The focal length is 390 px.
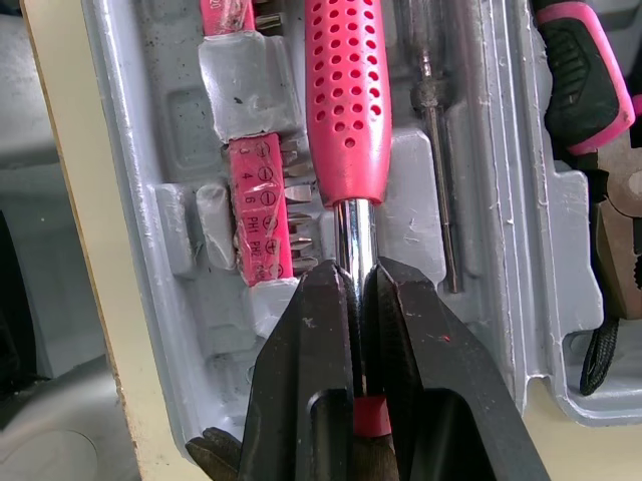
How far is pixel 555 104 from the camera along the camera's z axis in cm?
11.9

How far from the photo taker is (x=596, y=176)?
0.124 m

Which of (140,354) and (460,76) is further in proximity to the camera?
(140,354)

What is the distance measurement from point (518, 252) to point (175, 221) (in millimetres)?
110

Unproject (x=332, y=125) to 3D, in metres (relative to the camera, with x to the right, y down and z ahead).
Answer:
(0.001, -0.029, 0.097)

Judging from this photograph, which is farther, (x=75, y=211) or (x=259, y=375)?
(x=75, y=211)

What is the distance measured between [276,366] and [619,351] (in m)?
0.131

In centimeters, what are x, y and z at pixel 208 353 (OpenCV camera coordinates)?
(-4.3, 4.0, 14.2)

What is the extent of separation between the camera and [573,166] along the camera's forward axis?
0.127 meters

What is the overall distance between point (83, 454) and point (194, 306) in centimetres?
19.1

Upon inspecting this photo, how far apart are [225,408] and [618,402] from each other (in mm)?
135

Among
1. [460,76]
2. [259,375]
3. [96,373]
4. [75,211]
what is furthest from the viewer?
[96,373]

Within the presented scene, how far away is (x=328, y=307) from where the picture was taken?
0.072 m

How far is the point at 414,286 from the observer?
78mm

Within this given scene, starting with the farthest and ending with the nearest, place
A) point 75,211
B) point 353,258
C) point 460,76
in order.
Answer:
point 75,211, point 460,76, point 353,258

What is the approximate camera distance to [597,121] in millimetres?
116

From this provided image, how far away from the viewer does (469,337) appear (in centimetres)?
6.7

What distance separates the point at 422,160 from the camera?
12.3 cm

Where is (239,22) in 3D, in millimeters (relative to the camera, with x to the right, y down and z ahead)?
(-27, -68, 119)

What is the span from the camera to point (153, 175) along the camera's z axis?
129mm

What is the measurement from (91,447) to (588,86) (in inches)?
12.61

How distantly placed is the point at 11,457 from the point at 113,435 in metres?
0.054

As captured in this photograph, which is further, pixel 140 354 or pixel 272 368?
pixel 140 354
